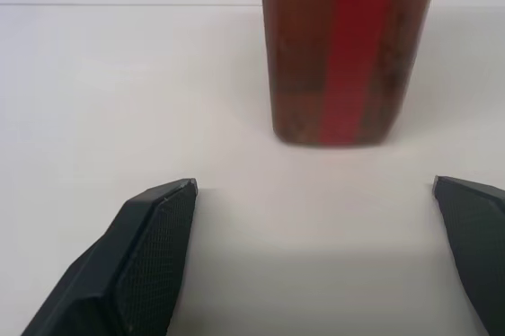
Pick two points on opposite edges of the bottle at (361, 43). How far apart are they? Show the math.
Actual size ≈ 4.0 cm
Edges: (266, 43), (418, 43)
Apparent size = 418 - 266 = 152 px
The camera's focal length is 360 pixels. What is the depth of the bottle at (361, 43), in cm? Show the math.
Distance = focal length × actual size / apparent size = 360 × 4.0 / 152 = 9.5 cm
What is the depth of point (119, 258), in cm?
6.1
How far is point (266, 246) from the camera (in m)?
0.099
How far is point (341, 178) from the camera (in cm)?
11.3
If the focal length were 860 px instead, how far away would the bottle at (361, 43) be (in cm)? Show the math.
Distance = focal length × actual size / apparent size = 860 × 4.0 / 152 = 22.6 cm
